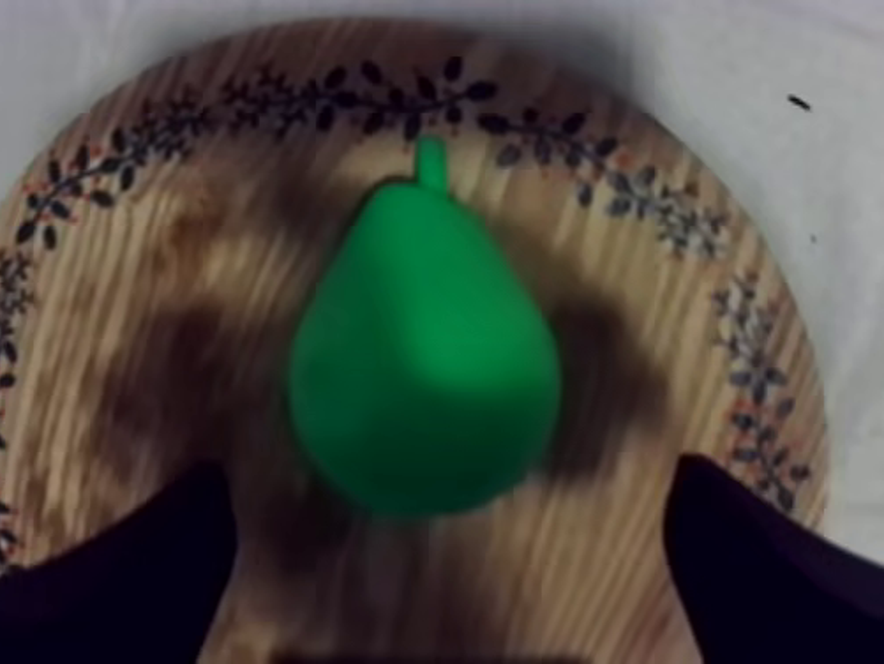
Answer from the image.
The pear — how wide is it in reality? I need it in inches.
2.4 inches

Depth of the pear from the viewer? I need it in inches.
5.4 inches

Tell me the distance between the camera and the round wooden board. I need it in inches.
7.2 inches

